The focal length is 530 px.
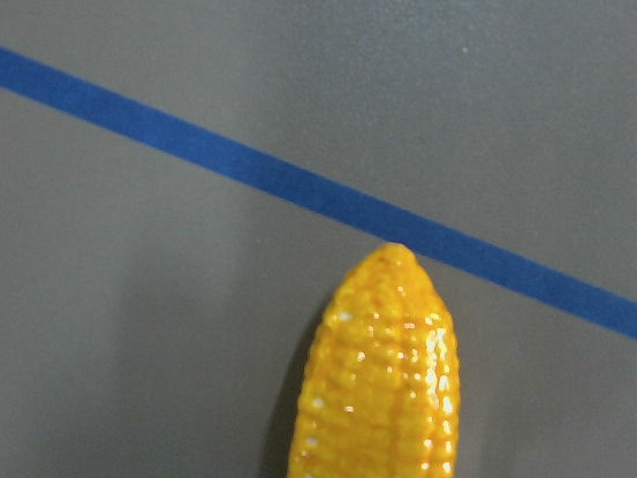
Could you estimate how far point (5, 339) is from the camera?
0.489ft

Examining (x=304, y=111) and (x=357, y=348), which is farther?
(x=304, y=111)

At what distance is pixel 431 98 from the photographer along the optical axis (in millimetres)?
146

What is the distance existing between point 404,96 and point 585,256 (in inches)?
2.72

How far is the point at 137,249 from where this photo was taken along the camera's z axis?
14.8cm

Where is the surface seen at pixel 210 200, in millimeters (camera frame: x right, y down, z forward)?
(-30, -10, 147)

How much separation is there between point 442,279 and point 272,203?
0.05 metres

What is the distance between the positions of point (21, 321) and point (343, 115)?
0.11m

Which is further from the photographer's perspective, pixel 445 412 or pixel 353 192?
pixel 353 192

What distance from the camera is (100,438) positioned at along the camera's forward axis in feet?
0.50

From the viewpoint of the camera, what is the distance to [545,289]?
0.15 m

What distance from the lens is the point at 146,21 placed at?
141 millimetres

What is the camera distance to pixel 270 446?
0.503 feet

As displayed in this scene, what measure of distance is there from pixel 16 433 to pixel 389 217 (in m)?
0.12

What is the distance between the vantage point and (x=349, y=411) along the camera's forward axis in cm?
11.8

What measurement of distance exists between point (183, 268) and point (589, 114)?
0.12 m

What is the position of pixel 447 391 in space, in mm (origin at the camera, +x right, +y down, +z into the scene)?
(29, 35, 121)

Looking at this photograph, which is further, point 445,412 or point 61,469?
point 61,469

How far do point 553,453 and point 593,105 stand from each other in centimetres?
10.2

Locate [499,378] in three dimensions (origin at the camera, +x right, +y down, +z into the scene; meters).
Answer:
(0.053, 0.041, 0.154)

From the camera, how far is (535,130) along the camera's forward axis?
0.483ft
